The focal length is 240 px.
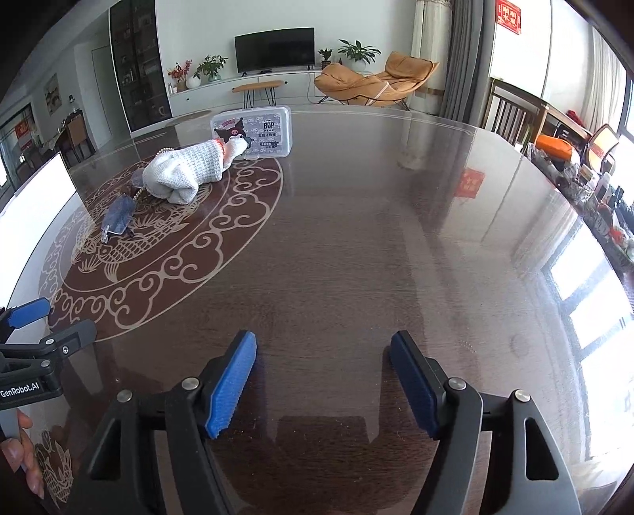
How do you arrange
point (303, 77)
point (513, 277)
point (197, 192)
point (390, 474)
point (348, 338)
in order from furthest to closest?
point (303, 77)
point (197, 192)
point (513, 277)
point (348, 338)
point (390, 474)

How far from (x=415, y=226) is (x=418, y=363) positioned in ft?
0.417

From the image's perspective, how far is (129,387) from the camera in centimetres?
10.1

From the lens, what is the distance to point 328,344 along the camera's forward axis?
0.125 m

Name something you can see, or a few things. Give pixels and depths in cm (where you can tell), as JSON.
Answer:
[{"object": "grey knitted cloth", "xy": [186, 174], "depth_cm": 18.3}, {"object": "cartoon label", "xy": [253, 132], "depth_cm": 22.8}, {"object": "clip", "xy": [117, 216], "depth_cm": 17.7}, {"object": "glass-topped table", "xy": [377, 237]}]

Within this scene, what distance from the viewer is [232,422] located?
9.7cm

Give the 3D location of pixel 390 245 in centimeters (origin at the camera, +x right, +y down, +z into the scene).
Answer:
(5.0, -1.9, 17.0)

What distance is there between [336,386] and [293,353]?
2.8 cm

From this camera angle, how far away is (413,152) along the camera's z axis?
27.8 centimetres

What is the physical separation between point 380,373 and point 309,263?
82mm

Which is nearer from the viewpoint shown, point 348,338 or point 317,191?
point 348,338

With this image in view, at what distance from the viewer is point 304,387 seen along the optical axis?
0.363ft

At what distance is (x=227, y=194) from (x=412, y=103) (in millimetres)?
2619

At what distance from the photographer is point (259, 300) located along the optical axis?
0.465ft

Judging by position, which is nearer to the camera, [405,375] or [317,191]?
[405,375]

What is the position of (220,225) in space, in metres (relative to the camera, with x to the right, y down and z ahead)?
(-0.082, -0.038, 0.186)

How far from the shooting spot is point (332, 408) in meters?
0.104

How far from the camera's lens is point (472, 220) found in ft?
0.630
